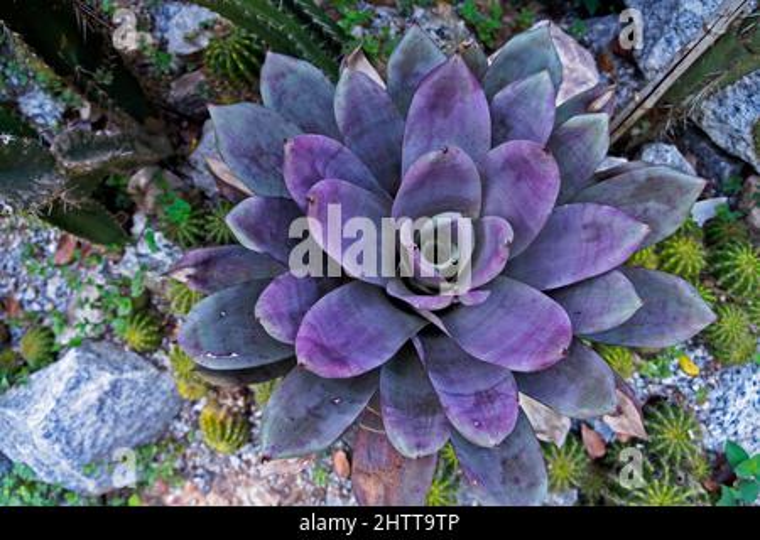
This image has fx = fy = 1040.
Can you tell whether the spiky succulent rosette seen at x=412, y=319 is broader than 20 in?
No.
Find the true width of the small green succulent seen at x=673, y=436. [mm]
37 mm.
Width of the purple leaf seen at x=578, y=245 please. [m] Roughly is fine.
0.04 m.
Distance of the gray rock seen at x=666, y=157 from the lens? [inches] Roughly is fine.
29 in.
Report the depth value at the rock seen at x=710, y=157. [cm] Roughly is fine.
76 cm.
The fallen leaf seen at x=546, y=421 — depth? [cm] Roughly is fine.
67 cm.
